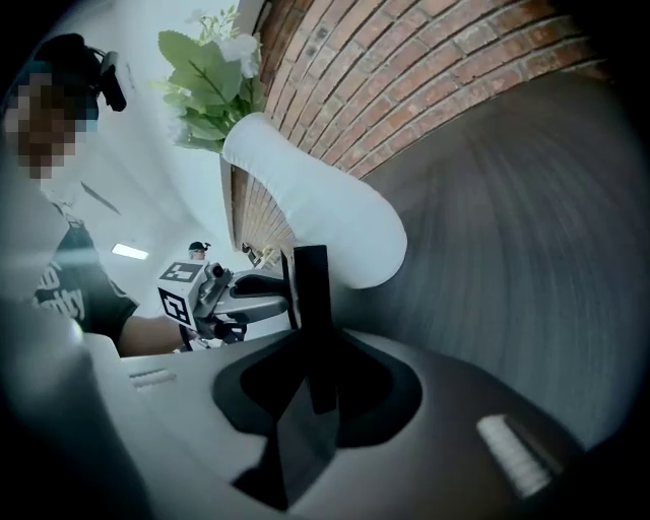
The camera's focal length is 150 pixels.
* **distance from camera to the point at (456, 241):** 4.8 inches
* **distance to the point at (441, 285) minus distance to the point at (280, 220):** -46.3 inches
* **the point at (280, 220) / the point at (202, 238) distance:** 135.0 inches
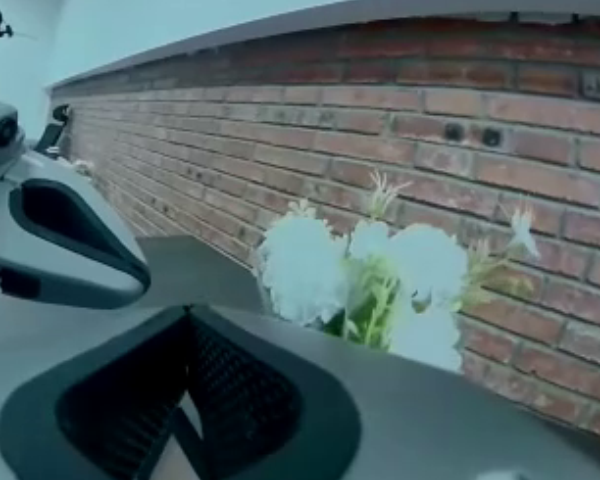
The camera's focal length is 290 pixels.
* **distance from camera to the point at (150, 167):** 45.9 inches
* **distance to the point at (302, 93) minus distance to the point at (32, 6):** -43.0 inches
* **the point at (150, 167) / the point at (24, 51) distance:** 130.2 inches
